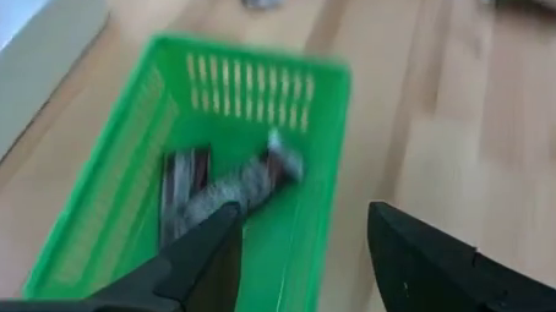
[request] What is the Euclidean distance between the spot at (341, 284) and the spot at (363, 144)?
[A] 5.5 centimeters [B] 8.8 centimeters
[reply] B
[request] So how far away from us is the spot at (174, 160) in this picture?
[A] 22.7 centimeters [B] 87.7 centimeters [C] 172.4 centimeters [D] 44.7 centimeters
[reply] A
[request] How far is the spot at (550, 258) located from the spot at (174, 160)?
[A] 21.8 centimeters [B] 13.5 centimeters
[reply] A
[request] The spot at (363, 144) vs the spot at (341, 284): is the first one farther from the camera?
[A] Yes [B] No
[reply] A
